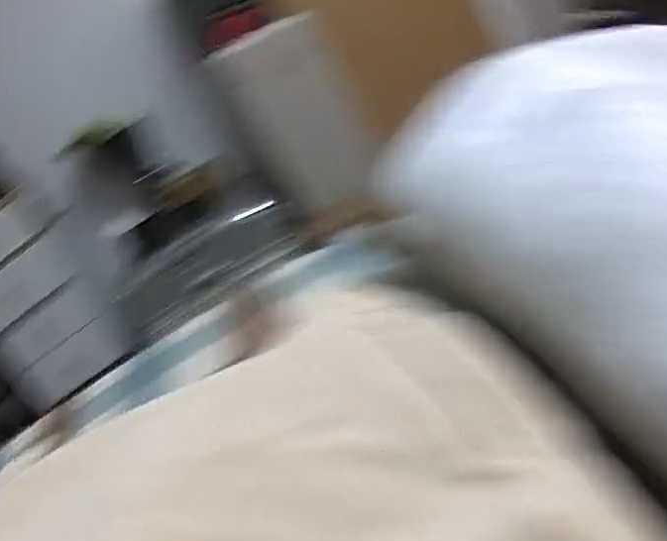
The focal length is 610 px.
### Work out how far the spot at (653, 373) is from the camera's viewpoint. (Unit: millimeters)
Its depth is about 145 millimeters.

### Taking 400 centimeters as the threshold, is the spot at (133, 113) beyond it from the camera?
No.

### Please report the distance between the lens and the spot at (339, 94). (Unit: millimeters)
It's 1502 millimeters away.

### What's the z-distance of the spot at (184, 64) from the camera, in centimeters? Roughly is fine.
Roughly 176 centimeters from the viewpoint.

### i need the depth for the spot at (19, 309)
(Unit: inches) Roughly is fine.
I'd say 58 inches.

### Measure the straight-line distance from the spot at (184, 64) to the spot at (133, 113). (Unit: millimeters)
My estimate is 211 millimeters.

